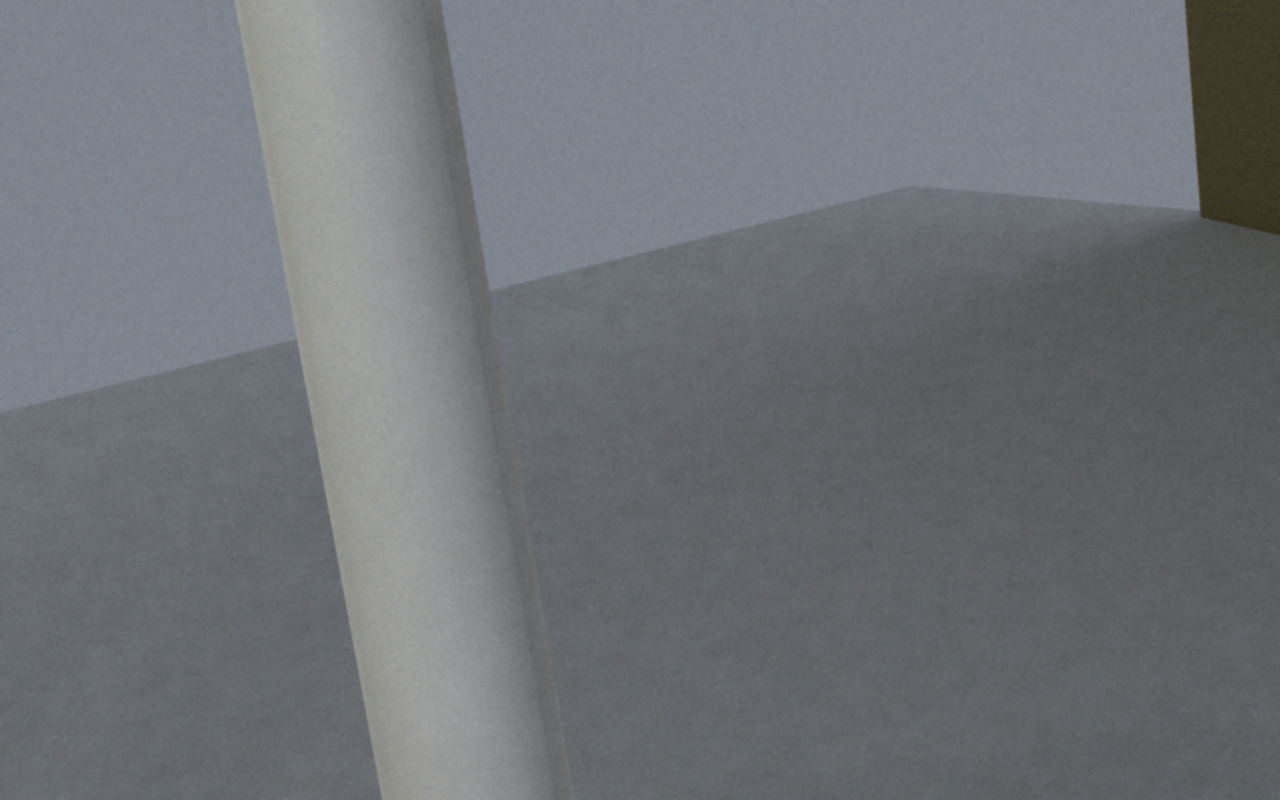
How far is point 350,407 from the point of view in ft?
1.652

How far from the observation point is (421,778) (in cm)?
52.0

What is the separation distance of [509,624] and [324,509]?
13.002 ft

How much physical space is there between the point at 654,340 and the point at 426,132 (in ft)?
16.261

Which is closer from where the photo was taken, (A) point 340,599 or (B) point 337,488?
(B) point 337,488

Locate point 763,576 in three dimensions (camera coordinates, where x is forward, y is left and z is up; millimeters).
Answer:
(3762, -184, -263)

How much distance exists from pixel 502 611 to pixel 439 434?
0.131ft

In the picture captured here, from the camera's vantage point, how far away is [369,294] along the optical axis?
0.496 m

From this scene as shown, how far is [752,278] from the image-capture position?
5.981 meters

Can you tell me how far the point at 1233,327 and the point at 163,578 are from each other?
83.60 inches

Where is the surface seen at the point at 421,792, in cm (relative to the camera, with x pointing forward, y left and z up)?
(52.1, 4.5, -8.1)

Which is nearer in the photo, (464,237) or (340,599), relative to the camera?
(464,237)

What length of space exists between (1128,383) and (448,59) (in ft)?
13.762

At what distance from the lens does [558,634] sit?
362.1cm

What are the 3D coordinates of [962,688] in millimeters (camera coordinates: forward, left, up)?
(3214, -410, -367)

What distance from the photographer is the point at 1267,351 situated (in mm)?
4694

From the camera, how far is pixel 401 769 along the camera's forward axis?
523mm

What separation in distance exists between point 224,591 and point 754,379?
1348 mm

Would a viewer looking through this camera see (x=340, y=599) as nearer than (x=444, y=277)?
No

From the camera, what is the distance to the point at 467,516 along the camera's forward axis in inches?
20.01

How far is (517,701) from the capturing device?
520 millimetres
